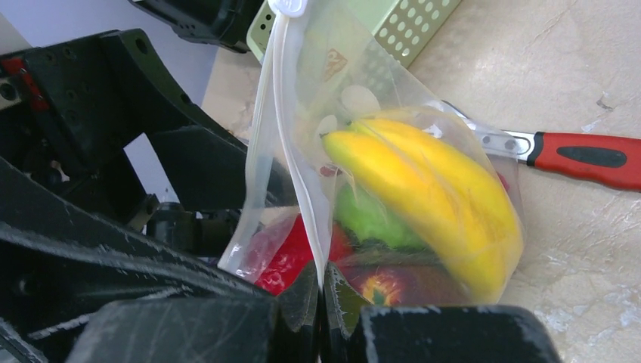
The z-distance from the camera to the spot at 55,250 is 97 mm.
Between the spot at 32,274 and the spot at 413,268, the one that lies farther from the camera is the spot at 413,268.
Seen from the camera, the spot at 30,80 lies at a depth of 123 mm.
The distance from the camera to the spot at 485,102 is 310 mm.
